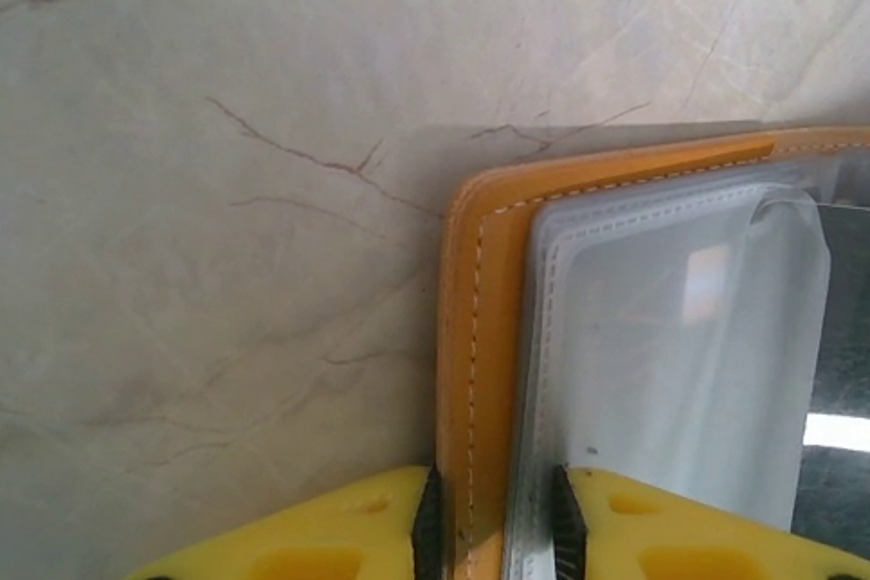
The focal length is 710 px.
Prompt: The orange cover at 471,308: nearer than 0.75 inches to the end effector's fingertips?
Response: no

